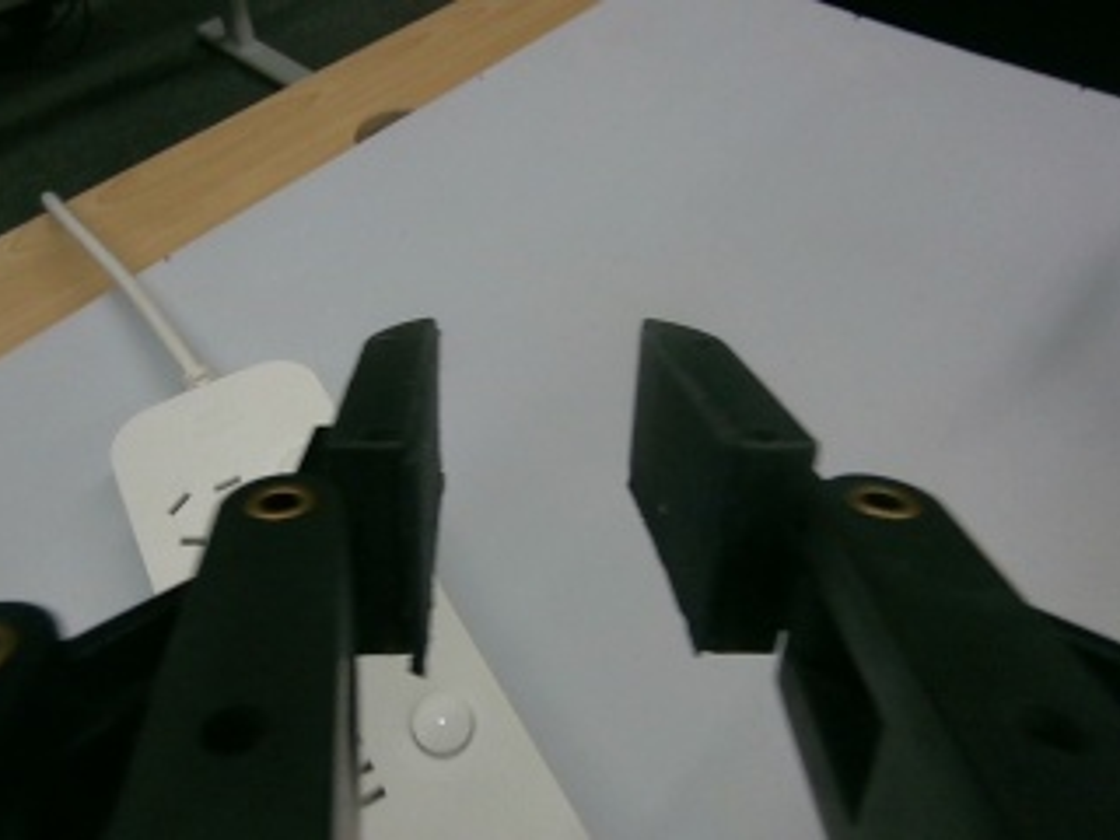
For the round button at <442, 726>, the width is 14 mm.
